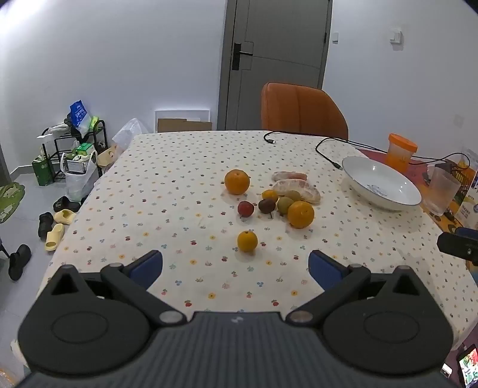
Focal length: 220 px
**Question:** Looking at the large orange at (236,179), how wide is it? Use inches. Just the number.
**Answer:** 1.6

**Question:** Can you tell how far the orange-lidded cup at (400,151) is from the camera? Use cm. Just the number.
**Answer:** 51.2

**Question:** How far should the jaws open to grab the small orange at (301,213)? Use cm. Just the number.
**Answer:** 3.9

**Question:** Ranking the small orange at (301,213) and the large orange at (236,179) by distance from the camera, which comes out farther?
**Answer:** large orange

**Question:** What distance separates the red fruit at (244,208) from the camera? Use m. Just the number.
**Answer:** 0.318

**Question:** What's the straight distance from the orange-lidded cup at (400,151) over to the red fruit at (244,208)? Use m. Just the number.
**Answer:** 0.531

